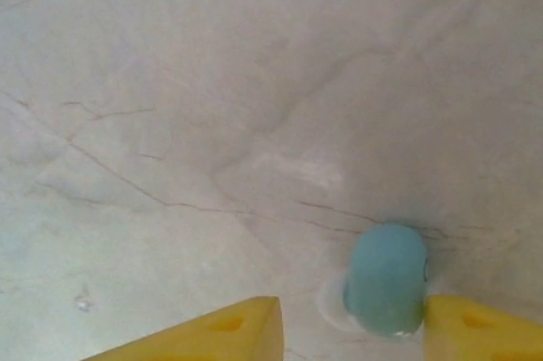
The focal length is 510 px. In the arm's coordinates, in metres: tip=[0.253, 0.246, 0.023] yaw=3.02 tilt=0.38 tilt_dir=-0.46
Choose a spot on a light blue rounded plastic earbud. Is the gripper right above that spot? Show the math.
Light blue rounded plastic earbud: at (386, 278)
Where the gripper would land: (353, 318)
Offset right in the picture ≈ 0.005 m
Offset up in the picture ≈ 0.009 m
Picture right, in the arm's axes = (cos(yaw), sin(yaw)) = (cos(3.02), sin(3.02)) = (-0.993, 0.121)
Picture up, in the arm's axes = (-sin(yaw), cos(yaw)) = (-0.121, -0.993)
Move = offset right × picture right + offset up × picture up = 0.005 × (-0.993, 0.121) + 0.009 × (-0.121, -0.993) = (-0.006, -0.008) m
New position = tip + move = (0.253, 0.246) + (-0.006, -0.008) = (0.247, 0.238) m
Length of the move = √((-0.006)² + (-0.008)²) = 0.010 m
Lined up (within 0.02 m)? 0.010 < 0.02, so yes
